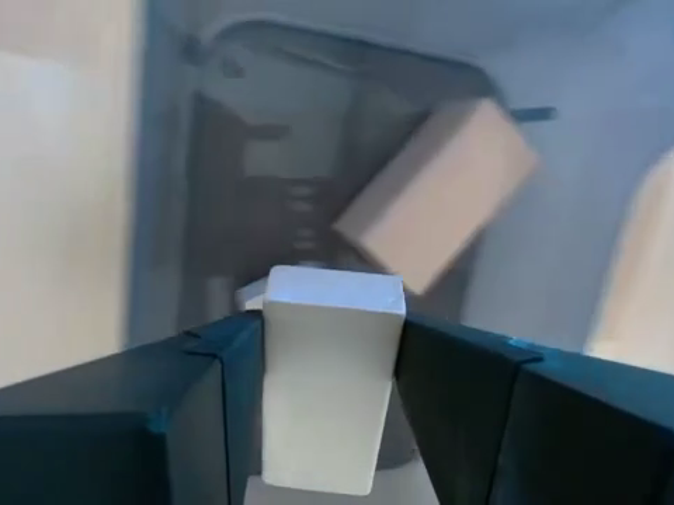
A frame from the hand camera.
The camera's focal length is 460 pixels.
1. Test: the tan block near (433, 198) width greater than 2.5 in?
no
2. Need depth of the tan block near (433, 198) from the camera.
About 15 cm from the camera.
